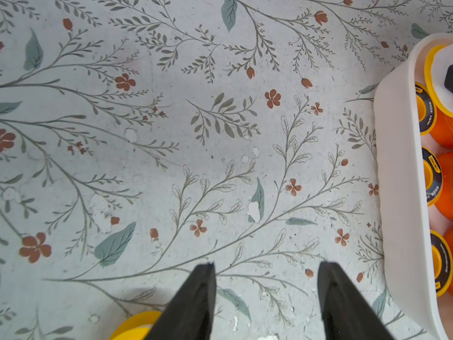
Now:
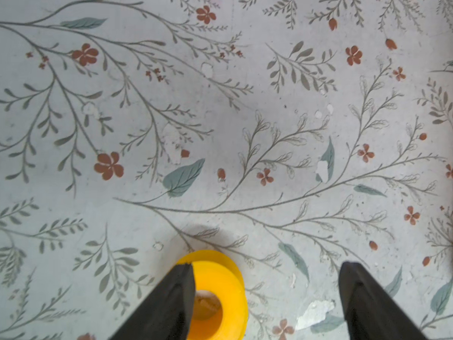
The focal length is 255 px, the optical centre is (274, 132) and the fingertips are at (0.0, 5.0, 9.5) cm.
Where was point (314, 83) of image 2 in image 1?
[238, 130]
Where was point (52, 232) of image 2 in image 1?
out of view
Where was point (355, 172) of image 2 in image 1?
[285, 207]
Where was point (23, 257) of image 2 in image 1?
out of view
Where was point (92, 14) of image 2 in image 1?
[6, 99]
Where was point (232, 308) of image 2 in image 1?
out of view
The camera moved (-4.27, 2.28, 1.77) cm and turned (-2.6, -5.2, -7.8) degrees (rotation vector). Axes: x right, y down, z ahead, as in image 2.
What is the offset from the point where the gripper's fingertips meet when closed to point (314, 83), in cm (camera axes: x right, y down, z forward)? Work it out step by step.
Same point in image 1: (238, 130)
Lens distortion: small
With the camera's turn undone = (238, 130) rotated by (2.6, 5.2, 7.8) degrees = (263, 115)
Disparity in x = 263 − 314 = -51 px
Pixels from centre = 263 − 274 = -11 px
Depth = (focal length × move right − pixels from centre × move ahead) ÷ disparity = (255 × (-4.27) − (-11) × 1.77) ÷ (-51) = (-1088.85 − (-19.47)) ÷ (-51) = -1069.38 ÷ (-51) = 21.0 cm
Right of the camera ≈ 3.3 cm
Down from the camera ≈ -3.8 cm
From the fingertips = (right, down, depth) − fingertips = (3.3, -3.8, 21.0) − (0.0, 5.0, 9.5) = (3.3, -8.8, 11.5) cm
Would the fingertips close on that exact spot? no
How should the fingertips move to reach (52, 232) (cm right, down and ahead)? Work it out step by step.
Same point in image 1: out of view, so can't triangulate
Estimated depth ≈ 16.2 cm
Right of the camera ≈ -14.1 cm
Down from the camera ≈ 5.9 cm
From the fingertips = (right, down, depth) − fingertips = (-14.1, 5.9, 16.2) − (0.0, 5.0, 9.5) = (-14.1, 0.9, 6.7) cm
Would the fingertips close on that exact spot? no
